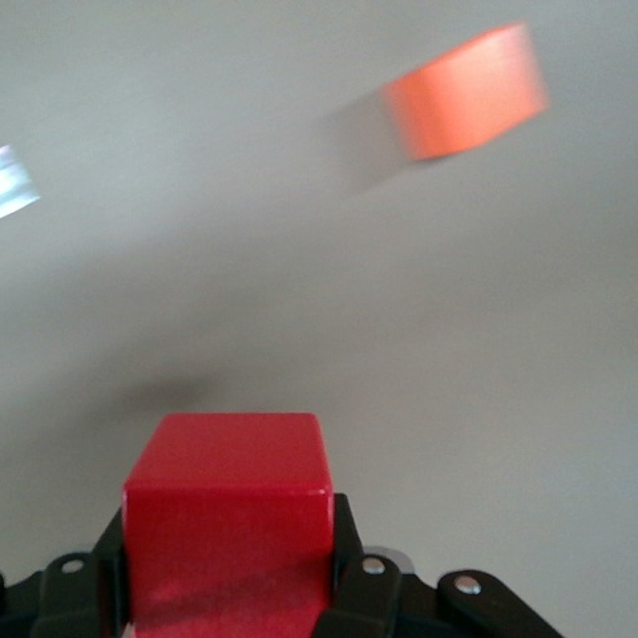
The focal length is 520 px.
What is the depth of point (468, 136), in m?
0.275
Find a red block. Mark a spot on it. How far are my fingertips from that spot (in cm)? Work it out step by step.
Where the fingertips would meet: pixel (236, 519), depth ≈ 16.4 cm
Red block: pixel (227, 492), depth ≈ 12.0 cm
Forward = object depth - fingertip depth = 12.0 - 16.4 = -4.4 cm
Right of the fingertips ≈ 0.1 cm
Down from the fingertips ≈ -2.3 cm
Total distance = √(forward² + right² + down²) = √((-4.4)² + 0.1² + (-2.3)²) = 5.0 cm
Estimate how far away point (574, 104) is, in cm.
34.7
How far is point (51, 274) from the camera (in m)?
0.276
